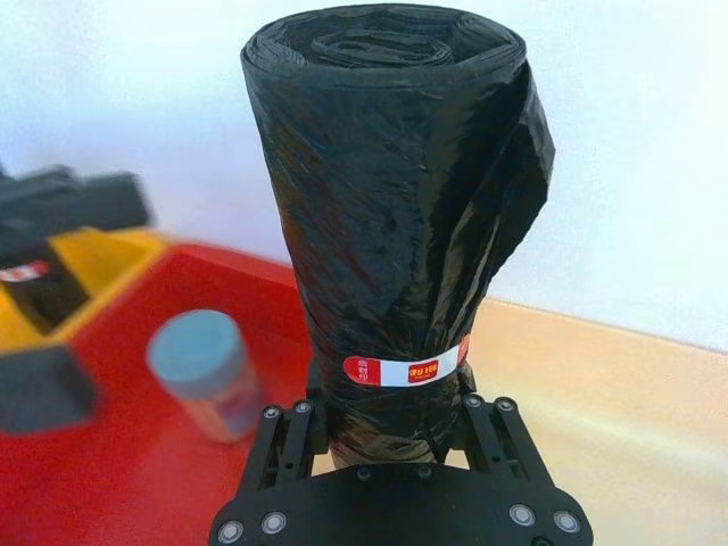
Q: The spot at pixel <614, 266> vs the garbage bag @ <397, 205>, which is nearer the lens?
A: The garbage bag @ <397, 205>
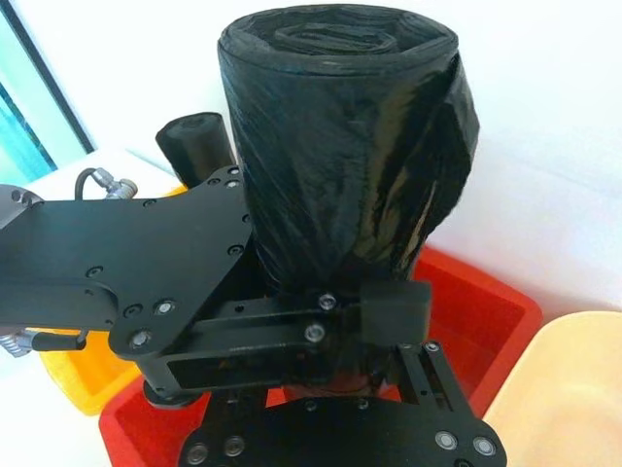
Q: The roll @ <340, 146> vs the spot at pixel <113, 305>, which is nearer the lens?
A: The roll @ <340, 146>
